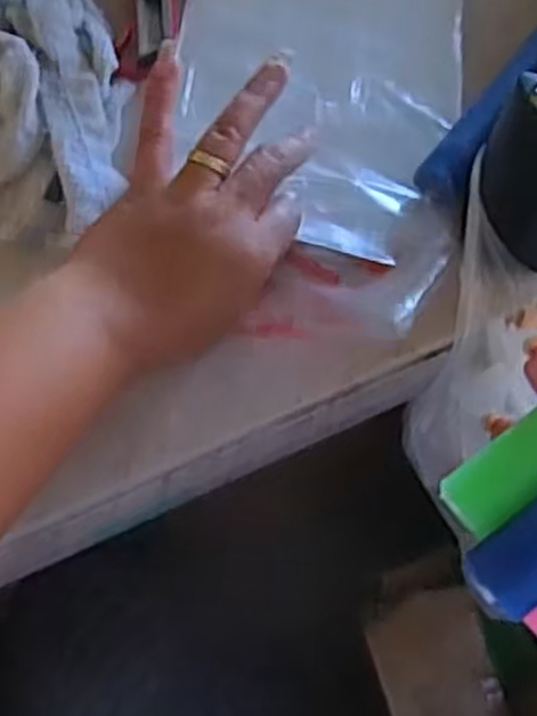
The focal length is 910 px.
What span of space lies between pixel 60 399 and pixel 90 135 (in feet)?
0.549

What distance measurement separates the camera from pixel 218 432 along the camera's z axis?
0.409 m

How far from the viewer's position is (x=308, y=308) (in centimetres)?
41.0

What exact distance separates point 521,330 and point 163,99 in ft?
0.651

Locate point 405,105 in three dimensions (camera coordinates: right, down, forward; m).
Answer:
(0.074, -0.136, 0.473)

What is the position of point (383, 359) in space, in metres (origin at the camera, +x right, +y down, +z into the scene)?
(0.052, 0.000, 0.409)

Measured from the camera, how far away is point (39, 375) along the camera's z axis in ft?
1.108

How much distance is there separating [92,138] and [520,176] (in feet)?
0.691

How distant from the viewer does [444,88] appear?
1.569 feet

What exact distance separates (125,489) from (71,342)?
0.081 meters

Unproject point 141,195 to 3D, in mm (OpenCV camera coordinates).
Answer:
(-53, -70, 383)

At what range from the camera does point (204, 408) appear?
1.350 ft

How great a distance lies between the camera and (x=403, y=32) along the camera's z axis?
1.666 ft

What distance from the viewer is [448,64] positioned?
0.490 meters

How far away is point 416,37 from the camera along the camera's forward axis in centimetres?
50.5

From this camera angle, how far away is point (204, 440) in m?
0.409

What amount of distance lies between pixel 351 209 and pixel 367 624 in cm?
53.8
